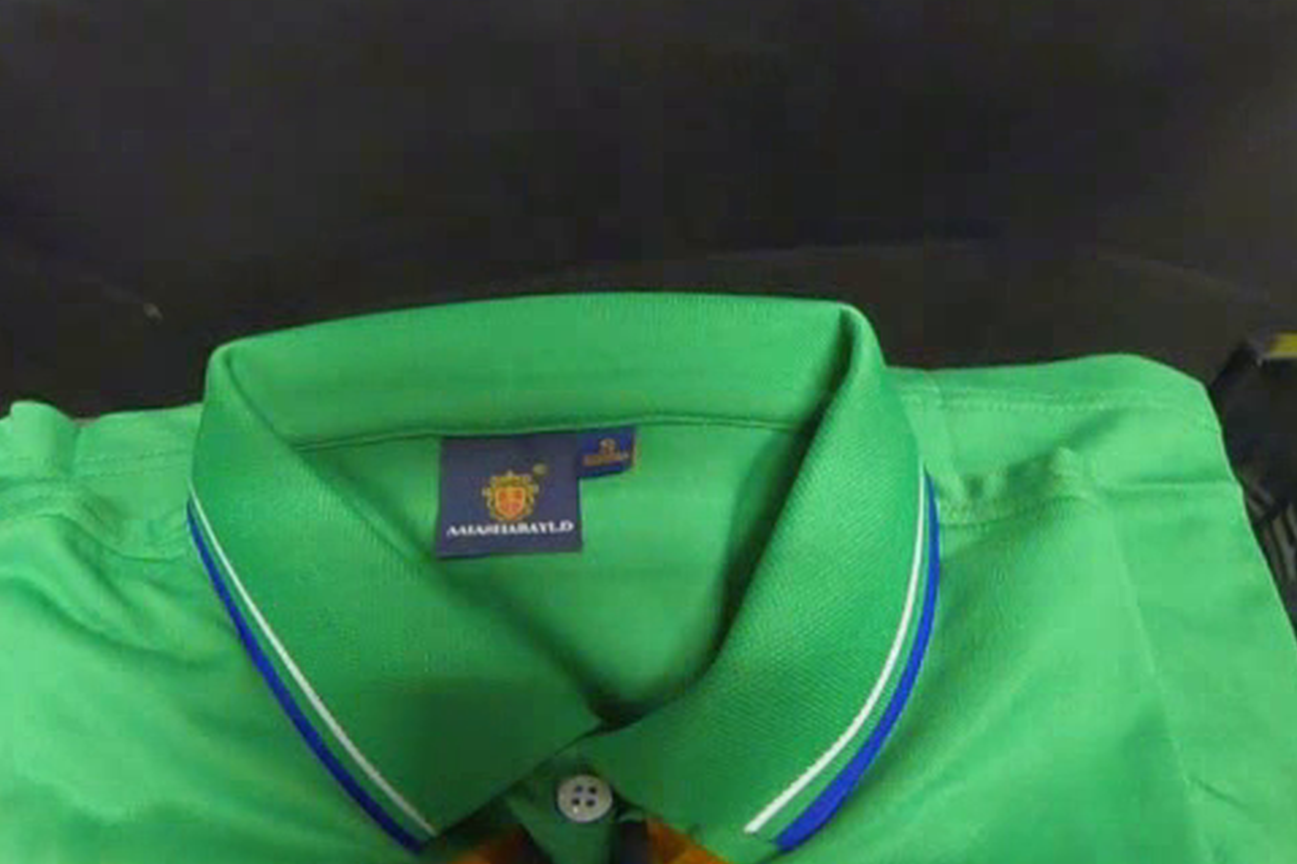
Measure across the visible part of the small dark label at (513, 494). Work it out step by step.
Actual span ≈ 2.6 cm
Edges: (443, 497), (578, 493)
Apparent span = √((578 - 443)² + (497 - 493)²) = 135 px
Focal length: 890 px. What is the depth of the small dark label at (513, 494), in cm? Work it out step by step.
Depth = focal length · actual span / apparent span = 890 · 2.6 / 135 = 17.1 cm
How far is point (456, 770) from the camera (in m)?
0.140
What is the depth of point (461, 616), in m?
0.152
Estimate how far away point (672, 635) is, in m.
0.157
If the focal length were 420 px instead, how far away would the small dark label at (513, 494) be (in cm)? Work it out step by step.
Depth = focal length · actual span / apparent span = 420 · 2.6 / 135 = 8.1 cm
